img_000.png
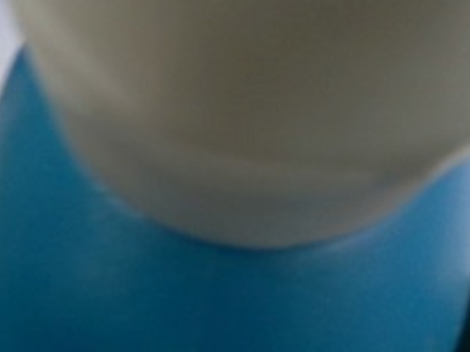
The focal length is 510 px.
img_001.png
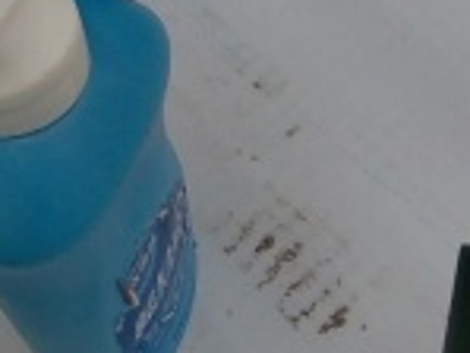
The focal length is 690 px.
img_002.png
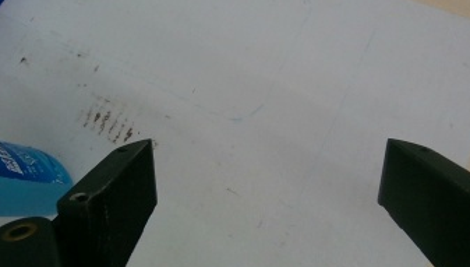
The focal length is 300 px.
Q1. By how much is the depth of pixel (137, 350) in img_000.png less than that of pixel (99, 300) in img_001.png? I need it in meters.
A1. 0.121m

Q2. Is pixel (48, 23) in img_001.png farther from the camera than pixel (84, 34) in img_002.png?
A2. no

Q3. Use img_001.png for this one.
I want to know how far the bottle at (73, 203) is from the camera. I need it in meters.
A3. ~0.141m

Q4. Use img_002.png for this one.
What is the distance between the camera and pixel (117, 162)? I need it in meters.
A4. ~0.083m

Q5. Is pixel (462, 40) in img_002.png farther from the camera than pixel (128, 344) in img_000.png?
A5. yes

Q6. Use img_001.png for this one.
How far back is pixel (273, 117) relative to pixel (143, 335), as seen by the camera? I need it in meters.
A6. ~0.118m

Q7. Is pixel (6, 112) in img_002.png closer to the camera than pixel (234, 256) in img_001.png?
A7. no

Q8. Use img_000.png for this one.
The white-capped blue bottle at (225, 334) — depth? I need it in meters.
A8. ~0.059m

